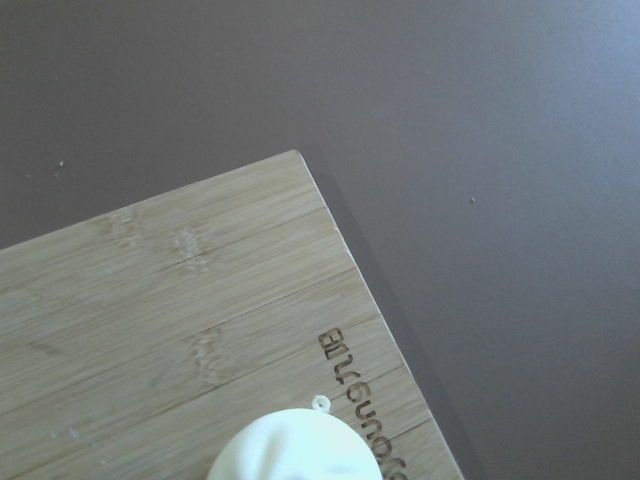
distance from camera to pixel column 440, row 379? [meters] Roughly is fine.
about 0.20 m

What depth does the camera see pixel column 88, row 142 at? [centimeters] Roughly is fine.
about 23 cm

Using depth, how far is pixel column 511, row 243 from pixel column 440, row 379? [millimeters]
about 78 mm

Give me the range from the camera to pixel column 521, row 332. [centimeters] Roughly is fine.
about 21 cm

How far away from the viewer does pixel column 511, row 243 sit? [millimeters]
about 230 mm

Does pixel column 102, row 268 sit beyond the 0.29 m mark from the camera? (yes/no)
no

